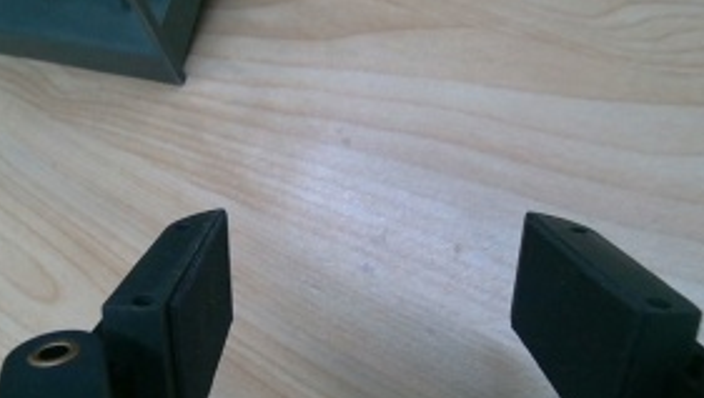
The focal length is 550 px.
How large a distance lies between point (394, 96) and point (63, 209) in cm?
10.7

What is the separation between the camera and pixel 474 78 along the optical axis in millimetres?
165

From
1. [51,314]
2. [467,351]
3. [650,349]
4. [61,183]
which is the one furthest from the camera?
[61,183]

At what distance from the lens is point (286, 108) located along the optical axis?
0.560 feet

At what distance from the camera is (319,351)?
13.1 centimetres

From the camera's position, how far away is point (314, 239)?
0.480 feet

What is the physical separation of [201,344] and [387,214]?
0.246 feet

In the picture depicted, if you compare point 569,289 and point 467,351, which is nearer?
point 569,289

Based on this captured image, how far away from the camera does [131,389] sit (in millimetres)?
70

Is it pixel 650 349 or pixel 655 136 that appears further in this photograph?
pixel 655 136

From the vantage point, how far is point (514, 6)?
0.178 metres

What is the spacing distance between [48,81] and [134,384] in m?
0.163

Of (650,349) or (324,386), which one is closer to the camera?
(650,349)

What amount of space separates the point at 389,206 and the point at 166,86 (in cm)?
9.0

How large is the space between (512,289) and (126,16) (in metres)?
0.147

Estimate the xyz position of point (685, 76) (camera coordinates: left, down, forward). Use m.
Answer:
(-0.091, -0.034, 0.155)

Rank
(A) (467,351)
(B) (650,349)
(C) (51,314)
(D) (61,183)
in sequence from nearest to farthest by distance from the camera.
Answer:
(B) (650,349) < (A) (467,351) < (C) (51,314) < (D) (61,183)

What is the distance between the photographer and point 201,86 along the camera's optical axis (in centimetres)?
18.1

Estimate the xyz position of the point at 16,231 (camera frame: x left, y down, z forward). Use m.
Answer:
(0.103, 0.010, 0.163)

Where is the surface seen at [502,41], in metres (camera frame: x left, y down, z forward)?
(-0.046, -0.048, 0.171)

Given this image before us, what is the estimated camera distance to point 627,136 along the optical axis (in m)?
0.148

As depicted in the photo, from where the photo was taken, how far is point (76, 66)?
0.195m

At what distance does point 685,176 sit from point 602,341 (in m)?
0.081
